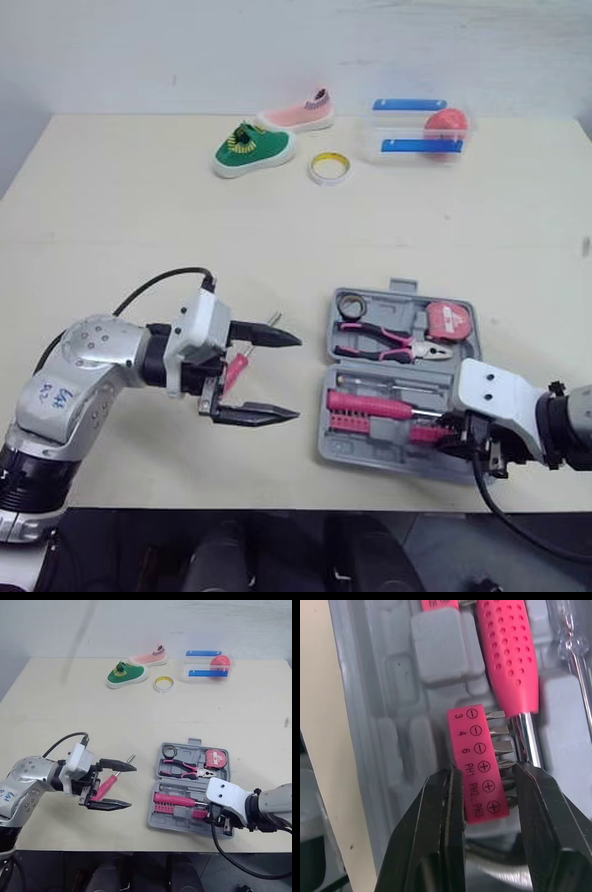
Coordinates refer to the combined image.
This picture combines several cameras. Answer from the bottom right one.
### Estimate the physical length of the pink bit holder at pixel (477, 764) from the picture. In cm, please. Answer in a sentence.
I'd put the pink bit holder at pixel (477, 764) at 4.6 centimeters.

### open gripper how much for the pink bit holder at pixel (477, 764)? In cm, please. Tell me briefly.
Somewhere near 1.5 centimeters.

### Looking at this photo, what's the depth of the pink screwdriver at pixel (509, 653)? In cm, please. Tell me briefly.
About 10.0 centimeters.

